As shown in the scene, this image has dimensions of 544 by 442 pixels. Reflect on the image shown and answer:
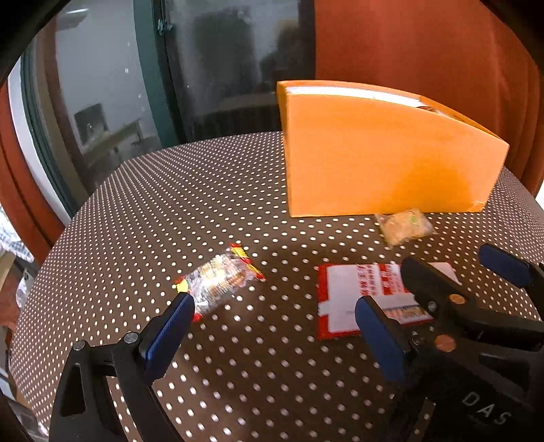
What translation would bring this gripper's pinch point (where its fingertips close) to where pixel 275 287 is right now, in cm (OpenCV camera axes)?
(0.0, 0.4, 2.3)

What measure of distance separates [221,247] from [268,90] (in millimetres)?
540

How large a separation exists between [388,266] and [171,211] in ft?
0.793

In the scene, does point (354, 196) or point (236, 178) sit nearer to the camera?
point (354, 196)

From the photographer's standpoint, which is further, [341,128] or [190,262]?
[190,262]

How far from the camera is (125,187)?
0.312m

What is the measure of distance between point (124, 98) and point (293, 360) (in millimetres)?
859

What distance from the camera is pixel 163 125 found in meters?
0.496

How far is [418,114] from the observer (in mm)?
116

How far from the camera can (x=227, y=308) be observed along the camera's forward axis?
144 mm

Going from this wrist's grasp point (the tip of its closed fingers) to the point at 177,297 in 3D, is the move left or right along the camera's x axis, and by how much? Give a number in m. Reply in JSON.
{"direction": "left", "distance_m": 0.050}

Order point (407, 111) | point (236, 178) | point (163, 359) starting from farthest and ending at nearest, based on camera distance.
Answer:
point (236, 178) > point (407, 111) > point (163, 359)

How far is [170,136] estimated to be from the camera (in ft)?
1.721

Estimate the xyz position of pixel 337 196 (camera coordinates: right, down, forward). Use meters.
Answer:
(0.057, -0.035, 0.183)

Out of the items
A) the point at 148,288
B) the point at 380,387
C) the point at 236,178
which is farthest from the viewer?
the point at 236,178

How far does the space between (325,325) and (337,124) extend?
14.1 centimetres

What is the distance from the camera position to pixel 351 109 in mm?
123

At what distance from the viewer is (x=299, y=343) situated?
0.121 meters

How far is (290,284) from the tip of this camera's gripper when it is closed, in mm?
25

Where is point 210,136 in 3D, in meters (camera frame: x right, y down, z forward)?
(-0.214, -0.326, 0.618)

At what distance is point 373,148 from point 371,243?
8.3 cm

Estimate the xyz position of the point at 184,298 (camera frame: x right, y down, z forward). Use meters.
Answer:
(-0.047, 0.033, 0.097)

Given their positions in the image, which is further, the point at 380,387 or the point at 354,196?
the point at 354,196

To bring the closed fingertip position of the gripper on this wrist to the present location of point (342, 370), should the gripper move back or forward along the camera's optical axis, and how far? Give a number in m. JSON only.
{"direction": "back", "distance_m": 0.026}

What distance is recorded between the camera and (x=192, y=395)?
9.6cm

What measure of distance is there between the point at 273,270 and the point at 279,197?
98mm

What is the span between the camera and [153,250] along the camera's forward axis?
0.627 ft
